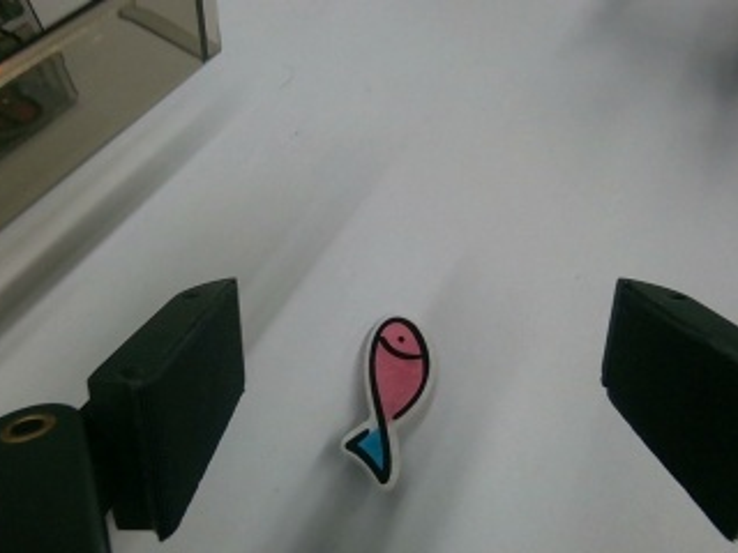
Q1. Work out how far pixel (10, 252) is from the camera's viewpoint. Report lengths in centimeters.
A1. 17.2cm, roughly.

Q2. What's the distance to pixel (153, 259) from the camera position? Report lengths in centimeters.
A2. It's 17.7cm away.

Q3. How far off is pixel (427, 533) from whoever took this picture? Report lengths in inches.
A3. Around 5.6in.

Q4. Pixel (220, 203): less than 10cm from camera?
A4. No

